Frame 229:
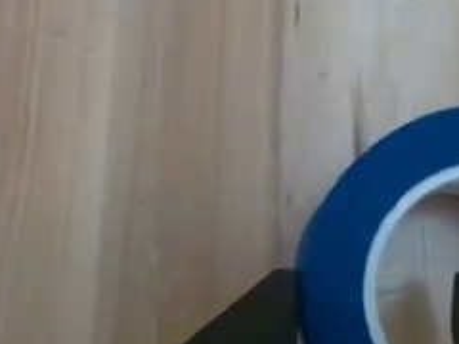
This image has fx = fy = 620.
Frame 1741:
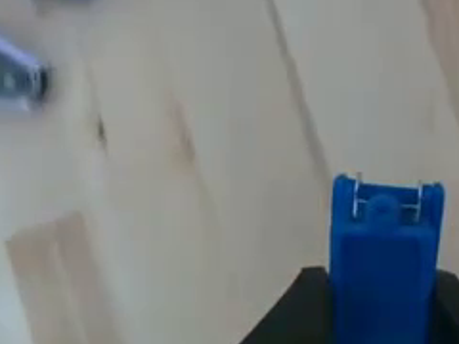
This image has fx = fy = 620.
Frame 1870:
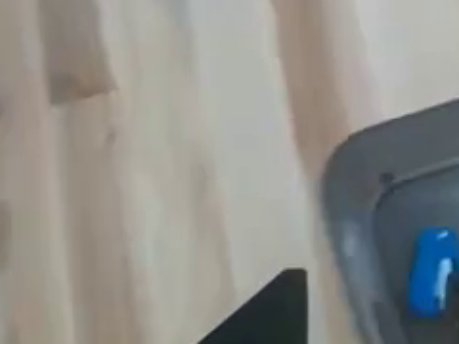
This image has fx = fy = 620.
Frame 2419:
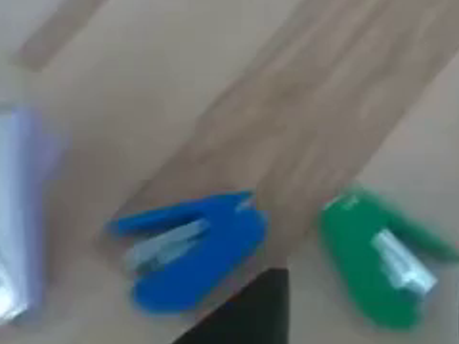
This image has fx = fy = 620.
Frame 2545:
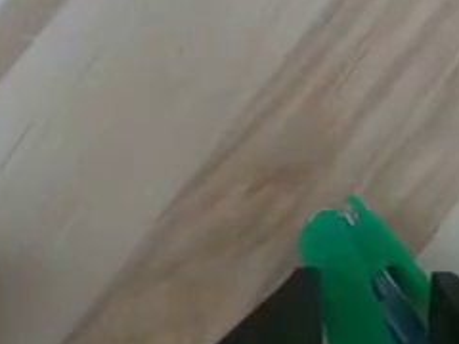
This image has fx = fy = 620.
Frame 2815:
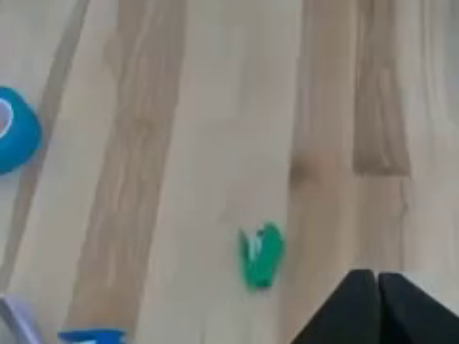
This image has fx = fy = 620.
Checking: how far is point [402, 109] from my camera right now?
About 434 mm
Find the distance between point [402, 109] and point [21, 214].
About 275 mm
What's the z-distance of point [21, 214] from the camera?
About 450 mm
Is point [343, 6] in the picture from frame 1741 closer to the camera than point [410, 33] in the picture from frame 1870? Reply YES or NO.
YES
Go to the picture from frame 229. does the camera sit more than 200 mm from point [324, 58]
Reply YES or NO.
NO
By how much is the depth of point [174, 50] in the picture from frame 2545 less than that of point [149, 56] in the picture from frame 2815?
369 mm
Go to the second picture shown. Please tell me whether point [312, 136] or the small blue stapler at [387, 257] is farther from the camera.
Point [312, 136]
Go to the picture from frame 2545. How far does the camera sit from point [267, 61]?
About 128 mm
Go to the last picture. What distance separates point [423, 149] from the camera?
About 416 mm
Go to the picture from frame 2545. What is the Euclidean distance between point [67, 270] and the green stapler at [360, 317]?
About 61 mm
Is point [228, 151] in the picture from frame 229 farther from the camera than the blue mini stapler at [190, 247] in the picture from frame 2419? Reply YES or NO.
NO
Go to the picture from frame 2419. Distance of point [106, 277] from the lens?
About 181 mm
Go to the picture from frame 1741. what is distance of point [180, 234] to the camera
About 223 mm
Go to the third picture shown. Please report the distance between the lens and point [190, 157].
About 329 mm
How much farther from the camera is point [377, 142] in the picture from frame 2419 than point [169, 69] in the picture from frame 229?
63 mm
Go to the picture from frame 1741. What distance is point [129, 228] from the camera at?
About 232 mm
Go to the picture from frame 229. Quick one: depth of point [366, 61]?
About 118 mm
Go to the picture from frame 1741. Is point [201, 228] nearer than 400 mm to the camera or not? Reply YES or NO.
YES
